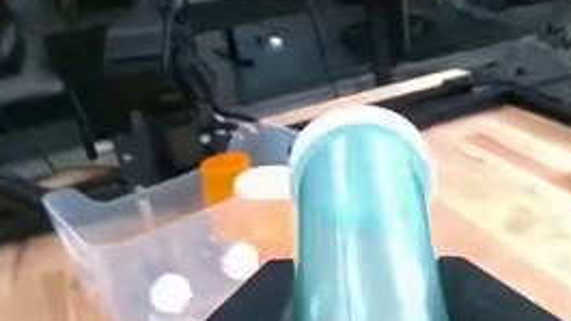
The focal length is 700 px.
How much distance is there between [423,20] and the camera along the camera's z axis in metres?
3.87

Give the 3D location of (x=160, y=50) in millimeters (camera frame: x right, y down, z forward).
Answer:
(-110, -97, 621)

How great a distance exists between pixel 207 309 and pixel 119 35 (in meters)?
0.28

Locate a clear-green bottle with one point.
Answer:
[363,298]

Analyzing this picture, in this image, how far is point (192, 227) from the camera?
43.9cm

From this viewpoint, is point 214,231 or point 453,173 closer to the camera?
point 214,231

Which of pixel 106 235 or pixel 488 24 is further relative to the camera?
pixel 488 24

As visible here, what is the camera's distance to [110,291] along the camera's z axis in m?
0.43

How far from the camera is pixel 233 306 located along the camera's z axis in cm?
8.7

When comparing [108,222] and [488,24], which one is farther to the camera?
[488,24]

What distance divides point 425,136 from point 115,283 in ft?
1.33

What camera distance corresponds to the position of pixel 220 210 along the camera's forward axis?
0.45 meters

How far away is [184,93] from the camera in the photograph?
2.147 ft

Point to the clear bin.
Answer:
(151, 246)

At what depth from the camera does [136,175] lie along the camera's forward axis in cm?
69.2

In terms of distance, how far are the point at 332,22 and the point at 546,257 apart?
3420mm

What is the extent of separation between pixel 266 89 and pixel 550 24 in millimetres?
1527

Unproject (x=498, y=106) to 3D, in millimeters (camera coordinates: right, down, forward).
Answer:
(239, -60, 775)

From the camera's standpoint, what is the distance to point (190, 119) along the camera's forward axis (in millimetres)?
674
